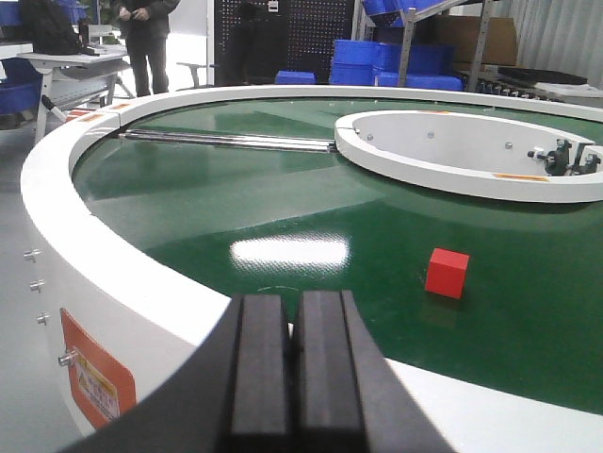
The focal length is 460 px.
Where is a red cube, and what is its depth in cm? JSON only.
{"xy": [447, 273], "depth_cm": 46.5}
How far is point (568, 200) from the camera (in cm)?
73.8
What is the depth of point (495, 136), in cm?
126.1
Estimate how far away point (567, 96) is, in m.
2.494
